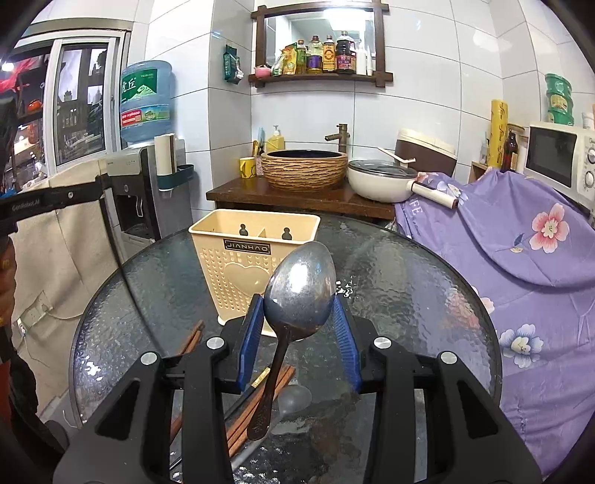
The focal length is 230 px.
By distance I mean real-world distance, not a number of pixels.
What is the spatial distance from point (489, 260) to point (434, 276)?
0.304 meters

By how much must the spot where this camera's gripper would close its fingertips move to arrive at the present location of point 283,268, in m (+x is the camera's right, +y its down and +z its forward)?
(-0.009, -0.021, -0.004)

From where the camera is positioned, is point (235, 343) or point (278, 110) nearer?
point (235, 343)

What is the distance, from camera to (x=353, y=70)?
0.851m

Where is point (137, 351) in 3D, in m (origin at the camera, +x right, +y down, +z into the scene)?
(-0.235, 0.163, 0.247)

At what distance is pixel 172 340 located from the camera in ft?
0.909

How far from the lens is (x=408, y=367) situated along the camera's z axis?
60 millimetres

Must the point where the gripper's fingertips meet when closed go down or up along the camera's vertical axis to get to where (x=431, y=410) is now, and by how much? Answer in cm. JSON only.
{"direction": "down", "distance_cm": 1.9}

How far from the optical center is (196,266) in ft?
1.481

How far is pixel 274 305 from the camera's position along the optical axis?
116mm

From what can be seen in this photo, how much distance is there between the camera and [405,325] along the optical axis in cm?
30.9

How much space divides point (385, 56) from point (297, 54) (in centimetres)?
46.0

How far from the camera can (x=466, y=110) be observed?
0.823 meters

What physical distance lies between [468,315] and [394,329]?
0.158 meters

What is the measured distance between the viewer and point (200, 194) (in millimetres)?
1049

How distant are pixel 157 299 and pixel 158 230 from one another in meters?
0.688

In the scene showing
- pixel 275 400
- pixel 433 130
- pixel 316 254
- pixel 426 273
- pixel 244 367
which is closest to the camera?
pixel 244 367

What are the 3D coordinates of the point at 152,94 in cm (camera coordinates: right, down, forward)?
(-62.3, -62.9, 68.9)

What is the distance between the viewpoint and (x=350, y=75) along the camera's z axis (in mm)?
879

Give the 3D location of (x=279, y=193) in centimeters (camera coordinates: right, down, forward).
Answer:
(-7.0, -19.2, 91.2)

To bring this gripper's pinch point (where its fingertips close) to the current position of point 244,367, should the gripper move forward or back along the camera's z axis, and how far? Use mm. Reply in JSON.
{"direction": "back", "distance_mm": 62}

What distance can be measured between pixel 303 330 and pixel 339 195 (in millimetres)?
816

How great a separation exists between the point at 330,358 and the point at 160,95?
1.120 meters

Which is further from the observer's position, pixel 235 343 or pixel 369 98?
pixel 369 98

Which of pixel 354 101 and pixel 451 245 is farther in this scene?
pixel 354 101

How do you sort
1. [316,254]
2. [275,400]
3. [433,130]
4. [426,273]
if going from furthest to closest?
[433,130] > [426,273] > [275,400] > [316,254]

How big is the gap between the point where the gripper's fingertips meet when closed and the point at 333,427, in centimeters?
17.3
